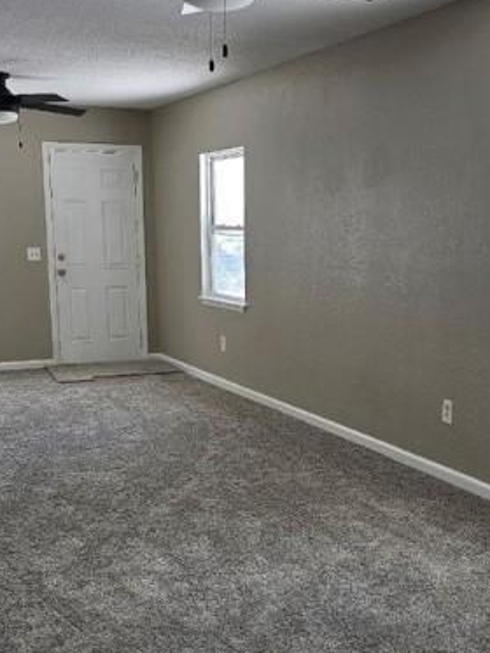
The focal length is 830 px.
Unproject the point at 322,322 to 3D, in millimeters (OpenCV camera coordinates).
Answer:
(536, -15, 5709)

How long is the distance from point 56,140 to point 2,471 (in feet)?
14.1

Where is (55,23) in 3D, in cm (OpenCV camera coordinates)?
(-106, -168, 494)

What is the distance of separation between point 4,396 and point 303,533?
12.8 feet

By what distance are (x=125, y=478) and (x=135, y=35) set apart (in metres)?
2.64

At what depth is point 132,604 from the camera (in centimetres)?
304

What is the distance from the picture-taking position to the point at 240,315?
22.7ft

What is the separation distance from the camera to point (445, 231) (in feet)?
14.7

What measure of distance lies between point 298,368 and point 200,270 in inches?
77.9

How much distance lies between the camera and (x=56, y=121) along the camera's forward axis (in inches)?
322

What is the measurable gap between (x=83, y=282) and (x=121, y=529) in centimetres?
490

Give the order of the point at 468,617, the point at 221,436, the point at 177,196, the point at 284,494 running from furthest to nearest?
the point at 177,196 > the point at 221,436 > the point at 284,494 > the point at 468,617

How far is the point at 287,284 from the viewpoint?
20.1 ft

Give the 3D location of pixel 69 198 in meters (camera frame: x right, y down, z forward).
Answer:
(-1.70, -1.21, 8.33)

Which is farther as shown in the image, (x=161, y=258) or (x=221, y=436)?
(x=161, y=258)

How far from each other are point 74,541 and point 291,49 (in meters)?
3.48

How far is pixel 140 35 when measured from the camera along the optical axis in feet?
17.1

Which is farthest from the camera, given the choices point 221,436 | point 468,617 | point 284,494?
point 221,436

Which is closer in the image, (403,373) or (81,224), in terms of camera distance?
(403,373)

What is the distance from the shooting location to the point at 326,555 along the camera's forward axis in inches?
138

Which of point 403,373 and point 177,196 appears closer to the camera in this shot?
point 403,373

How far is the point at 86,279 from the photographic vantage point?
333 inches

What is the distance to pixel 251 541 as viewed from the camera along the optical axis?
368cm
